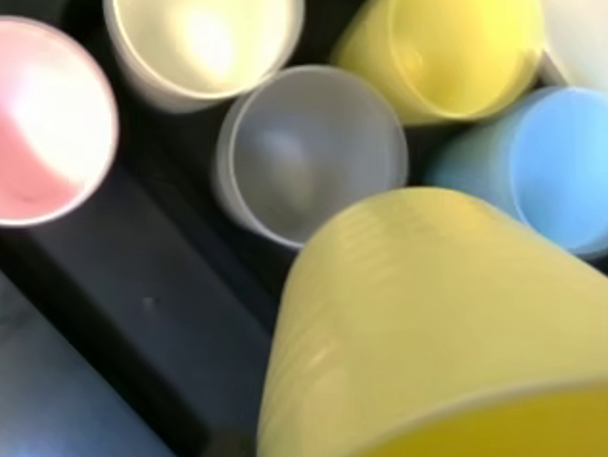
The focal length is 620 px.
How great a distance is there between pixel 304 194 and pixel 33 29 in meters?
0.136

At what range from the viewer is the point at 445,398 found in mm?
63

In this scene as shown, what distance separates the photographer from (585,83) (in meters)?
0.319

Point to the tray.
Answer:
(125,285)

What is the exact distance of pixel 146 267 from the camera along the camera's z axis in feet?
1.005

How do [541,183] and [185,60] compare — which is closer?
[185,60]

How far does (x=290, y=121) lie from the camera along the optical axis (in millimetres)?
279

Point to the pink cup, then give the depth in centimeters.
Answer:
[10, 118], 23.5 centimeters

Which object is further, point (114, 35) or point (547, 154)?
point (547, 154)

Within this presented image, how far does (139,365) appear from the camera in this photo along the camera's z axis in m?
0.303

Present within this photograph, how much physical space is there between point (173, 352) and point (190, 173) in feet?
0.301

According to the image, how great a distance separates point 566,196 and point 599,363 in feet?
0.854

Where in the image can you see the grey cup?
(311, 152)

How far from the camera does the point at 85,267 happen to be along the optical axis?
0.295 m

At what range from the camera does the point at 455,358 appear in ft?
0.226

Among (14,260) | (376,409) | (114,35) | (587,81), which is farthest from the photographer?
(587,81)

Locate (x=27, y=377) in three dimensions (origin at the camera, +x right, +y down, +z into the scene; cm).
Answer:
(-13.4, 7.2, 28.2)

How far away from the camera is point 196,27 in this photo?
0.802 ft

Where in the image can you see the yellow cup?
(524, 409)

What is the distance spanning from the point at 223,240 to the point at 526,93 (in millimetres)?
158

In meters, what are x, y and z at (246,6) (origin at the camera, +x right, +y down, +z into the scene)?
(-0.023, -0.086, 0.249)
